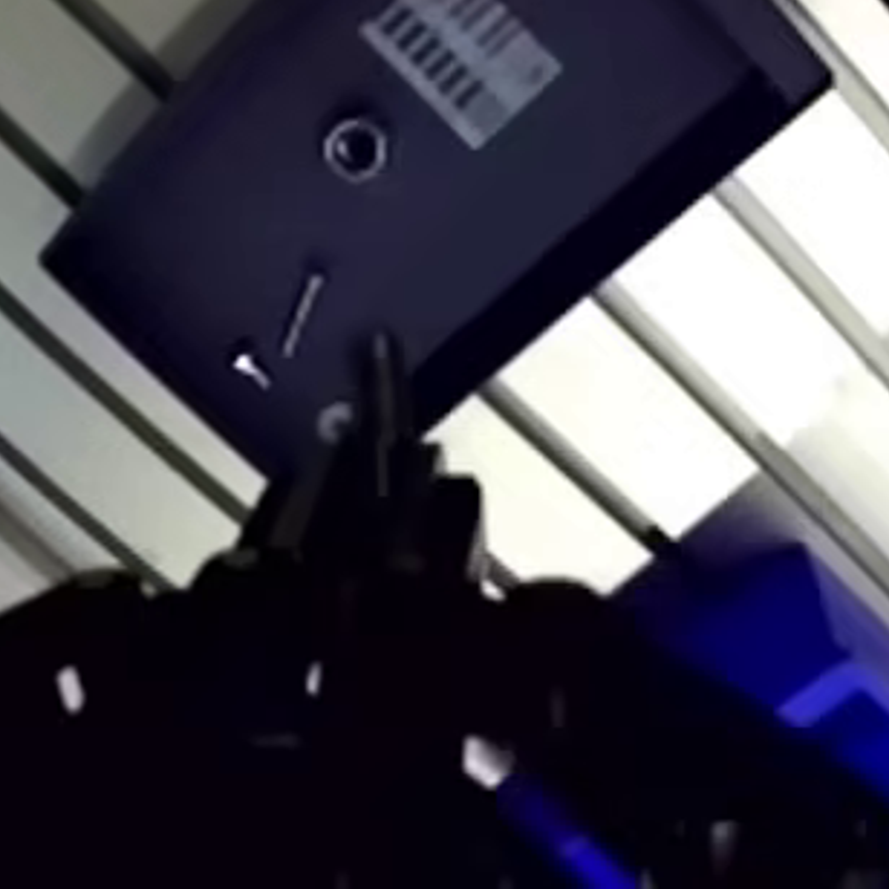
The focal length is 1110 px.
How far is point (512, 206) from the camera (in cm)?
32.8
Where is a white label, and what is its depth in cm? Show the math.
Position in the image: (451, 36)
Edge pixels: (419, 91), (504, 6)
Size in the image = sqrt((504 - 419)^2 + (91 - 6)^2) = 120 px
Real size: about 3.5 cm
Depth = focal length * real size / size in the image = 1110 * 3.5 / 120 = 32.4 cm
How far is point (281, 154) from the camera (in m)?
0.322
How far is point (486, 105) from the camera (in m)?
0.316
